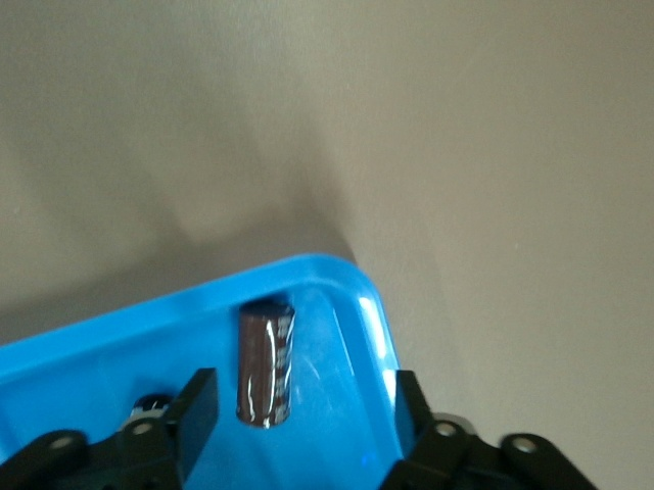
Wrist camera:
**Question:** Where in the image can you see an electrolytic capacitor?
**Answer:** (266, 362)

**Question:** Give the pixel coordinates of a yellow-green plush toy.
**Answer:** I can't tell, because I don't see any yellow-green plush toy.

